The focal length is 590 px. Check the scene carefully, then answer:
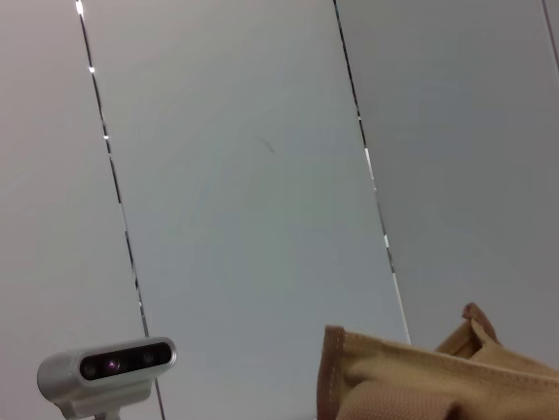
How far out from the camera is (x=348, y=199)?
3.089ft

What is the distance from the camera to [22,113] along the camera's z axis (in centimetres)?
78.2

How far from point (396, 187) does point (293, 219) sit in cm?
16.4

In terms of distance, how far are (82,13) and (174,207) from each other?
291mm

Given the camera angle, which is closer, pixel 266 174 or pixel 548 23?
pixel 548 23

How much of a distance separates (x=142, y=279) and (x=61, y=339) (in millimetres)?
126

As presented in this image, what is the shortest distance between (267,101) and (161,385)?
44.1 centimetres

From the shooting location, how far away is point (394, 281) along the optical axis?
94.9 centimetres

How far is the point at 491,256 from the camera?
0.737 meters

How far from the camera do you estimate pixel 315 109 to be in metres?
0.933

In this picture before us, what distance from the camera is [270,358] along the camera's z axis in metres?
0.877

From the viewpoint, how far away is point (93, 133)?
810mm

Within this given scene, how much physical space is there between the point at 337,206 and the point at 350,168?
0.217ft

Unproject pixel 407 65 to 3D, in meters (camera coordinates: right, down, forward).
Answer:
(0.177, -0.200, 0.818)

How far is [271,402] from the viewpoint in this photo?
0.875m

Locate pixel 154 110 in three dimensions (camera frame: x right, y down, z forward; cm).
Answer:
(-17.7, -14.1, 84.2)

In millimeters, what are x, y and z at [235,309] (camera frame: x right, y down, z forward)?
(-65, 145, 862)

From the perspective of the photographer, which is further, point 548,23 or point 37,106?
point 37,106

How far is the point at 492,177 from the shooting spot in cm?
71.1

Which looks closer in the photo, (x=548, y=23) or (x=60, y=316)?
(x=548, y=23)

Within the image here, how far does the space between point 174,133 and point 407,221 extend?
1.201 feet
